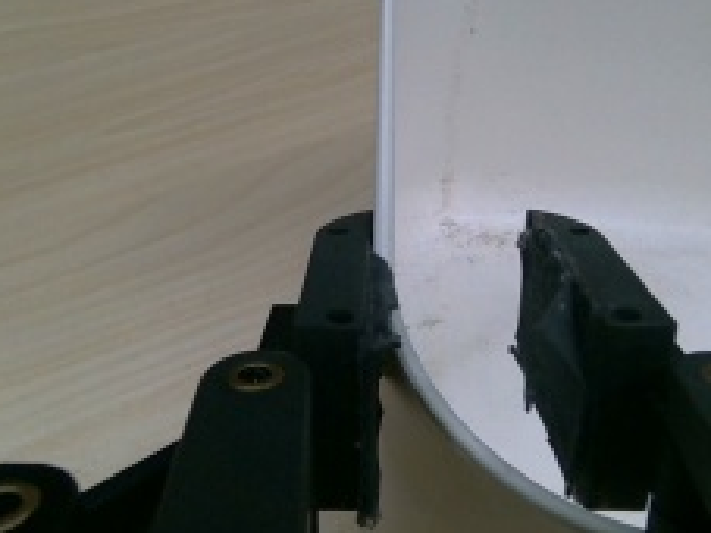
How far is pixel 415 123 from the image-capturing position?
0.242 meters

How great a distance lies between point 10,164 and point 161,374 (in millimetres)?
129

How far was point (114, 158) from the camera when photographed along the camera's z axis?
0.302 metres

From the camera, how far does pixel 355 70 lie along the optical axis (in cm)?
34.5

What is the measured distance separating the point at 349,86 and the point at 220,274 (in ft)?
0.413

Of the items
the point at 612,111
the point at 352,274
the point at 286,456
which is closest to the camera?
the point at 286,456

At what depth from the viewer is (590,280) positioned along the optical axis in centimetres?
8.6

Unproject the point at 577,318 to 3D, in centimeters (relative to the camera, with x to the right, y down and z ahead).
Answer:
(2.9, 0.7, 8.6)

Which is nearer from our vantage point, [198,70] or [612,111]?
[612,111]

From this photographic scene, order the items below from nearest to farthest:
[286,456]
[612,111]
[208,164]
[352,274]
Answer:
[286,456]
[352,274]
[612,111]
[208,164]

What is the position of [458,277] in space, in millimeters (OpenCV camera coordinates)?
(38, 4, 247)

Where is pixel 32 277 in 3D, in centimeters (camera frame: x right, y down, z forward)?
(-12.1, 0.4, 26.4)

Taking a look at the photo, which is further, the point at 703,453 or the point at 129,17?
the point at 129,17

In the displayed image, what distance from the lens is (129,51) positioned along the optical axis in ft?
1.140

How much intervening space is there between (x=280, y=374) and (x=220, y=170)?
0.778ft

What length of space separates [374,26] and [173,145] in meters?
0.135

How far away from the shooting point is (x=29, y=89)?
329 millimetres

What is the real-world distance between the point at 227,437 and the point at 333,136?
0.261m

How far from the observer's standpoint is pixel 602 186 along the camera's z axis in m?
0.263

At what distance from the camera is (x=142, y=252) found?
0.272 meters

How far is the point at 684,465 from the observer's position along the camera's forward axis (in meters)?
0.071

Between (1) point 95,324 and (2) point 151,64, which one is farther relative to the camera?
(2) point 151,64

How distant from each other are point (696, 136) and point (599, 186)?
1.59 inches
